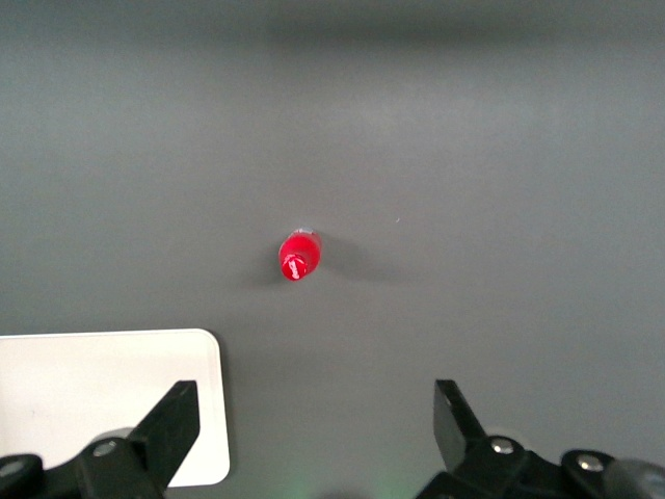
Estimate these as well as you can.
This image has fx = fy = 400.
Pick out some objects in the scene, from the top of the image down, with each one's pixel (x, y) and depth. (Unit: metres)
- red bottle: [299, 255], 0.476 m
- white rectangular tray: [59, 392], 0.636 m

